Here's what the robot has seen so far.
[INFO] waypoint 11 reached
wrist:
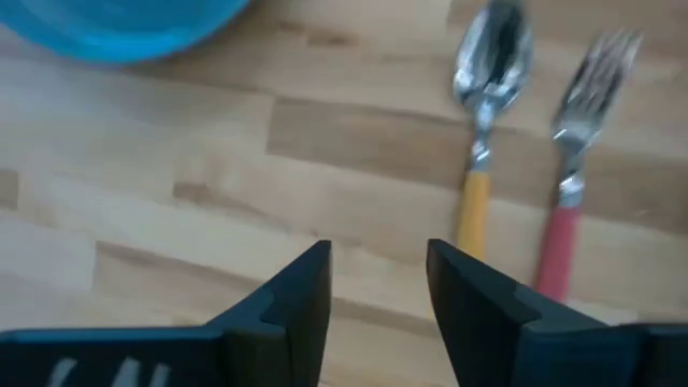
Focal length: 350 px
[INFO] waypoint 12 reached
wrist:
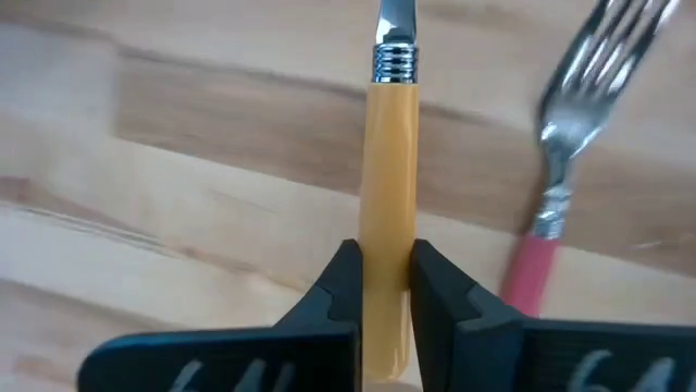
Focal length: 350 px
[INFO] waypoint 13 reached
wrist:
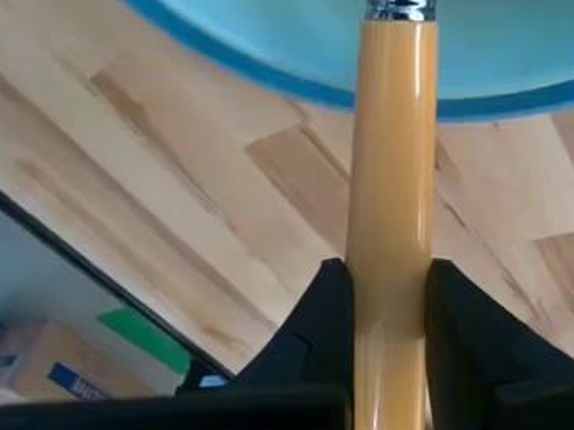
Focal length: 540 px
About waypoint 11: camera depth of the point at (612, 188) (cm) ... 21.4
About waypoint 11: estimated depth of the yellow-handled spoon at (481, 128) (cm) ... 21.8
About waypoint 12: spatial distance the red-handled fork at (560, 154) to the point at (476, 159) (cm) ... 3.4
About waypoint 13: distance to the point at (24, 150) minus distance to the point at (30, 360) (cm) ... -189.4
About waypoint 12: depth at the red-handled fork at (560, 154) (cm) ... 14.5
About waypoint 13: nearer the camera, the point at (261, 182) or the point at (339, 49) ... point at (339, 49)
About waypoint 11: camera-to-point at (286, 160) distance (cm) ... 23.5
